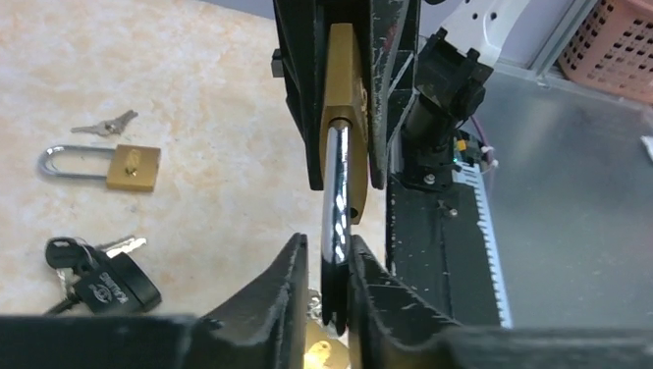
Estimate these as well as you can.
What's the range from the camera to point (357, 180)? (Unit: m) Digits only.
0.157

What depth does the camera see point (81, 35) at? (Unit: m) Digits only.
0.590

Is it point (163, 265) or point (640, 15) that's farther from the camera?
point (640, 15)

depth of point (269, 59)
(Unit: m) Digits only.
0.653

Tell me which of point (526, 310) and point (71, 309) sits nearer to the lens.
point (71, 309)

